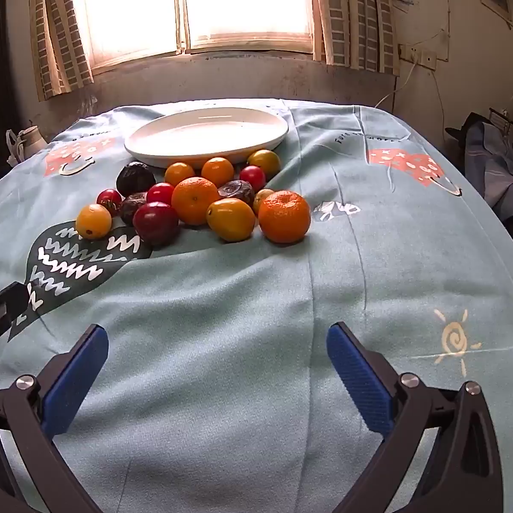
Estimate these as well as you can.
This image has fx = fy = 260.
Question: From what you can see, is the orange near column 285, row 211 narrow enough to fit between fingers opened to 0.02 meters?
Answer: No

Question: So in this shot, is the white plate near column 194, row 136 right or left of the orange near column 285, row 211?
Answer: Left

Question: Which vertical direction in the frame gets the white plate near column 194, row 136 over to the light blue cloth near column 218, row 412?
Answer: Down

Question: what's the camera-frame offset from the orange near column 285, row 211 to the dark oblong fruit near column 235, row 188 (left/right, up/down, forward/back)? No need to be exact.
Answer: Left 0.04 meters, up 0.03 meters and forward 0.05 meters

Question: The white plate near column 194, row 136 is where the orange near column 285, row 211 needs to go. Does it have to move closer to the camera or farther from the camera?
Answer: Farther

